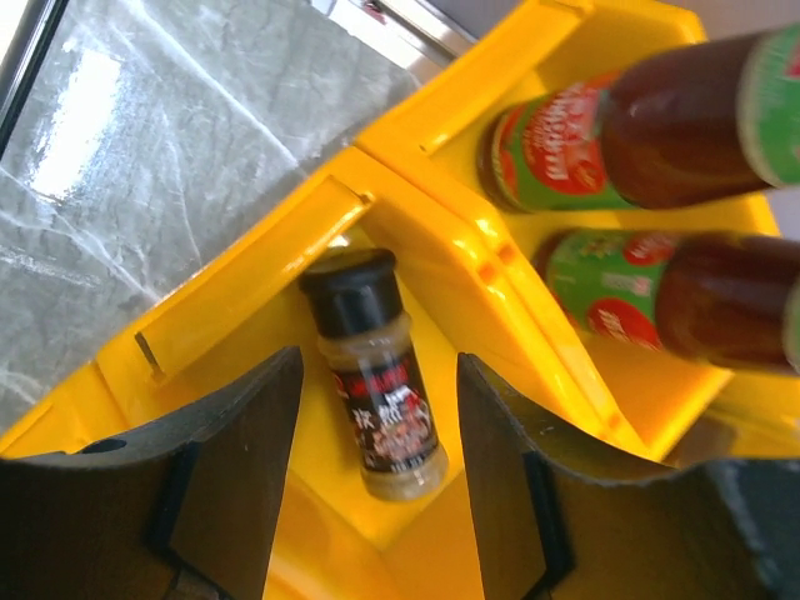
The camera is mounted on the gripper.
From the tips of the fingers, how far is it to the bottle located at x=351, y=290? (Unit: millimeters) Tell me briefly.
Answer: approx 42 millimeters
